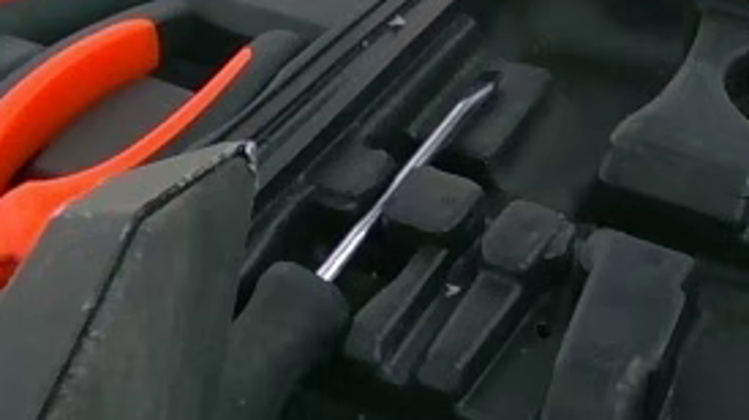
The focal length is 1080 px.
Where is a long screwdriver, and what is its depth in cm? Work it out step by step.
Position in the image: (290, 328)
Endpoints: (258, 285), (342, 337)
Span in the image = √((342 − 258)² + (337 − 285)²) = 99 px
Physical span ≈ 1.8 cm
Distance from the camera = focal length × physical span ÷ span in the image = 1080 × 1.8 ÷ 99 = 19.6 cm
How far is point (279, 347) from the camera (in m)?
0.188
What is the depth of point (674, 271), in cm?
21.3
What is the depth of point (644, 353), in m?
0.195
